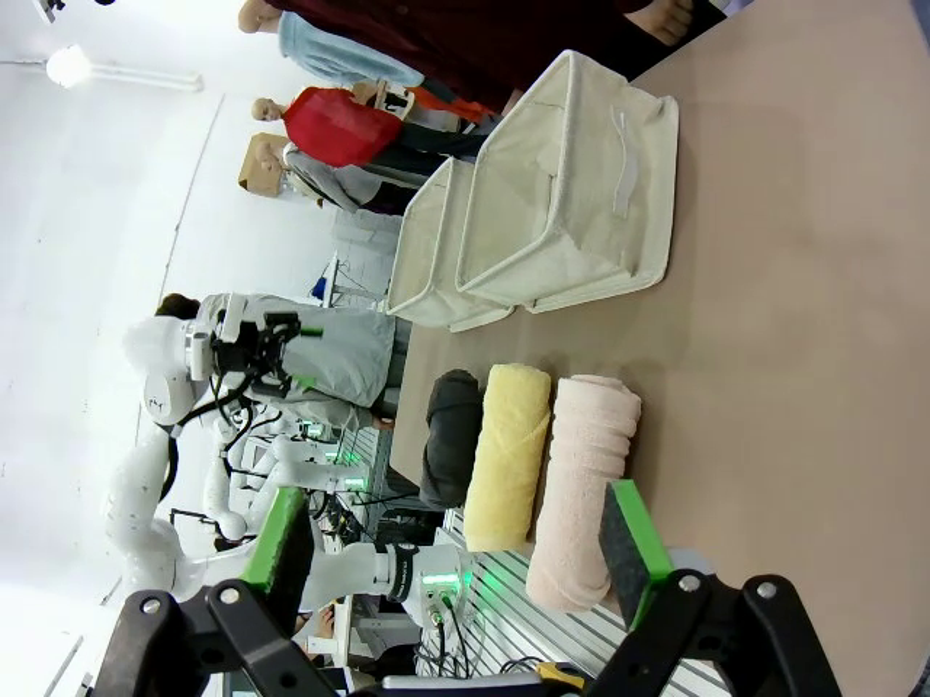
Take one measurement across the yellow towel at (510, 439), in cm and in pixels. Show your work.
Actual size ≈ 21.8 cm
Opposite edges: (491, 551), (524, 367)
Size in the image = sqrt((524 - 491)^2 + (551 - 367)^2) = 187 px
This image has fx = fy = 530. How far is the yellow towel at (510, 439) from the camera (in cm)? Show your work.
Distance = focal length * actual size / size in the image = 530 * 21.8 / 187 = 61.8 cm
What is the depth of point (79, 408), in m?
3.924
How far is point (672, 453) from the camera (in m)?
0.430
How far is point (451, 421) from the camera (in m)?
0.779
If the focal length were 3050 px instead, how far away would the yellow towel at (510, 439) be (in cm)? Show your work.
Distance = focal length * actual size / size in the image = 3050 * 21.8 / 187 = 355.6 cm
